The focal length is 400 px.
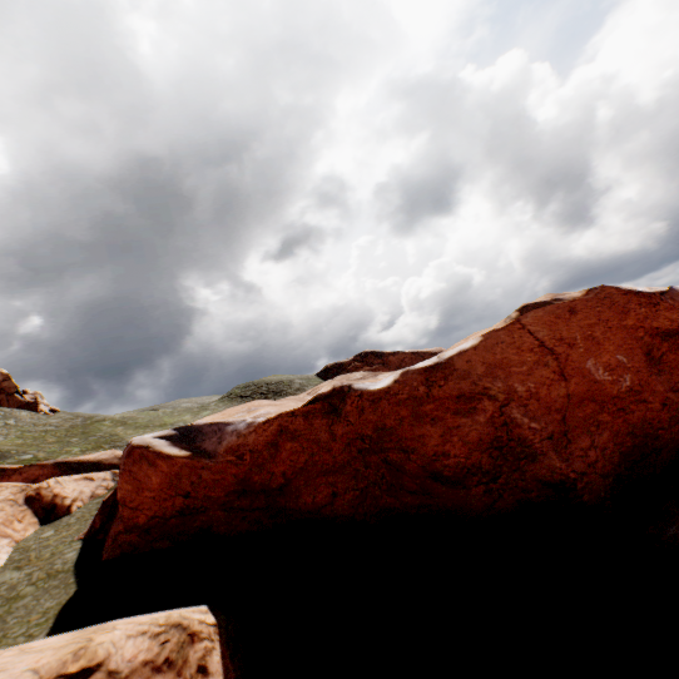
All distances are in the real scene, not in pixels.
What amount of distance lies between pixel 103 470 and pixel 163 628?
26964 millimetres

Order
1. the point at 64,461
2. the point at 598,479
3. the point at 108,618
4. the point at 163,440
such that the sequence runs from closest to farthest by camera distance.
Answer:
the point at 108,618, the point at 598,479, the point at 163,440, the point at 64,461

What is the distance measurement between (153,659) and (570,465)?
619 inches

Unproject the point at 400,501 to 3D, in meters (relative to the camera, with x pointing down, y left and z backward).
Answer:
(7.30, -2.70, -18.72)

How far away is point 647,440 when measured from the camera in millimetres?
17814

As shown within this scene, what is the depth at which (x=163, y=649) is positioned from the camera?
36.4 ft

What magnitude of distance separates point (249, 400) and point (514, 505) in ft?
158

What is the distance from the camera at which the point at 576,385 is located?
55.3 ft

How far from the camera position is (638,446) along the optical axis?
17785 mm

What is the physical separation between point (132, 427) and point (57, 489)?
25.1 m

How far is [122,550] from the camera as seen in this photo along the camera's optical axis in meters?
20.0

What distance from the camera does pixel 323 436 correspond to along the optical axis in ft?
59.4

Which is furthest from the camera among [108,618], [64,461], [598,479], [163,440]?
[64,461]

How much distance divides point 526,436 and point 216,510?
1447cm

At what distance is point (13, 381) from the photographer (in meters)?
64.4

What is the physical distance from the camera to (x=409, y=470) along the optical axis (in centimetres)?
1796

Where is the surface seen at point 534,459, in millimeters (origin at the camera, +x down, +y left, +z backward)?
(4729, -7724, -16569)

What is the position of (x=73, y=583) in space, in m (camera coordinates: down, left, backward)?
(10.86, 11.94, -18.23)

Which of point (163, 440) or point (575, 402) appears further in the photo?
point (163, 440)

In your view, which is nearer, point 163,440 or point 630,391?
point 630,391

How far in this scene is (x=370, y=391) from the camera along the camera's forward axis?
17.0 meters

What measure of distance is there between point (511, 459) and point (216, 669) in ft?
40.4
